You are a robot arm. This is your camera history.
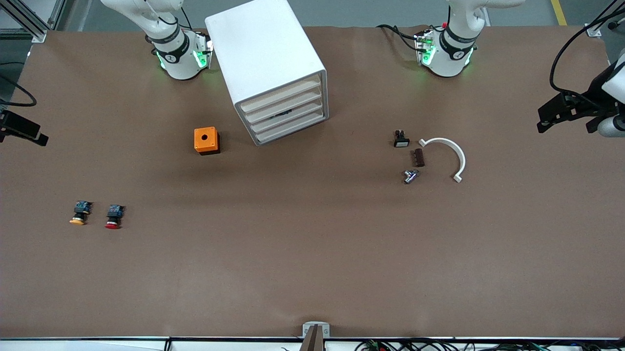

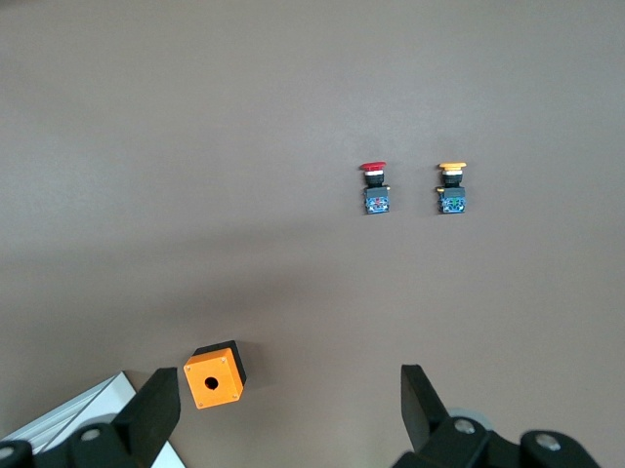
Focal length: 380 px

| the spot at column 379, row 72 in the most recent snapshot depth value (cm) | 57 |
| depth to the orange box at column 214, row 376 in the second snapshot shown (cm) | 59 |
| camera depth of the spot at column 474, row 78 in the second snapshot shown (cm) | 57 |
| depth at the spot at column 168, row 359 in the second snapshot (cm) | 66 |
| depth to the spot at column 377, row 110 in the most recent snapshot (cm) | 58 |
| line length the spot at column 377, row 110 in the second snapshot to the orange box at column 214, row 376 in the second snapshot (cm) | 49 |
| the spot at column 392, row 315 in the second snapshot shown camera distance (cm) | 63 |
